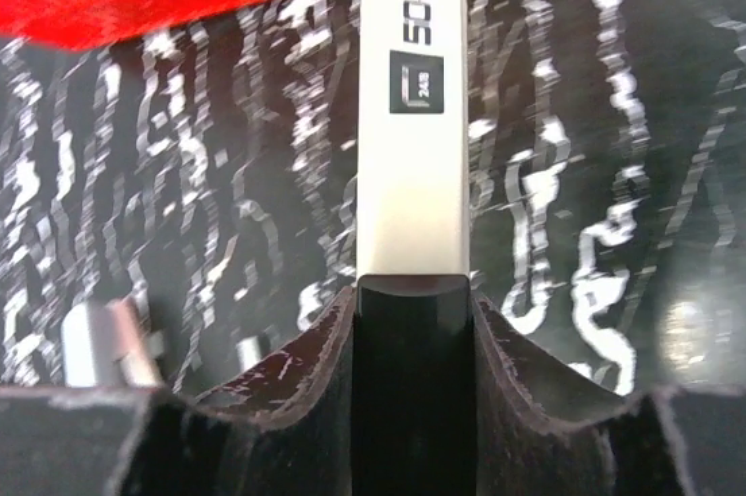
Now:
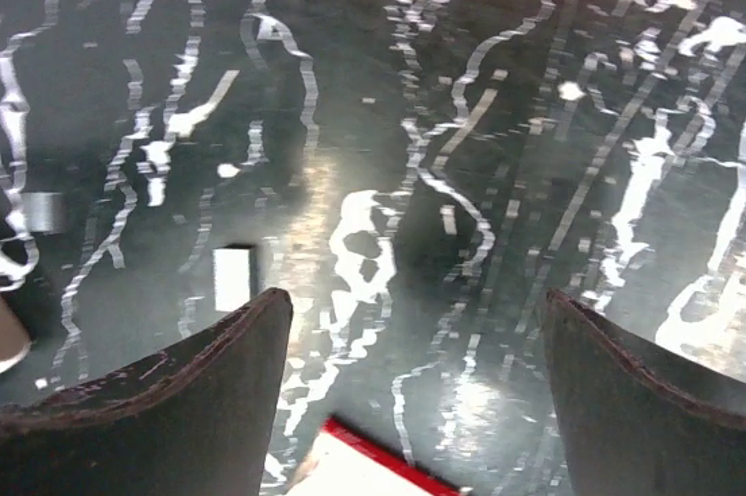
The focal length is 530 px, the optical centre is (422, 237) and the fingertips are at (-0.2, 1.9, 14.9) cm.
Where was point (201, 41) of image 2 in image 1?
[216, 226]
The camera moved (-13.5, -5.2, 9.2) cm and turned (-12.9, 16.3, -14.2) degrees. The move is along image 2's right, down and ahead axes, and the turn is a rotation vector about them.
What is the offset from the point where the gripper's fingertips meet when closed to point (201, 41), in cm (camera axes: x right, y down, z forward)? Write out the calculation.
Match in image 1: (216, 226)
Lens distortion: small
Corrected for the turn = (216, 226) rotated by (12.9, -16.3, 14.2) degrees = (29, 7)
Disparity in x = 29 − 201 = -172 px
Pixels from centre = 29 − 422 = -393 px
Depth = (focal length × move right − pixels from centre × move ahead) / disparity = (530 × (-13.5) − (-393) × 9.2) / (-172) = (-7155 − (-3615.6)) / (-172) = -3539.4 / (-172) = 20.6 cm
Right of the camera = (x − centre x) × depth / focal length = (201 − 422) × 20.6 / 530 = -8.6 cm
Down from the camera = (y − centre y) × depth / focal length = (41 − 237) × 20.6 / 530 = -7.6 cm
From the fingertips = (right, down, depth) − fingertips = (-8.6, -7.6, 20.6) − (-0.2, 1.9, 14.9) = (-8.4, -9.5, 5.7) cm
Between the fingers? no
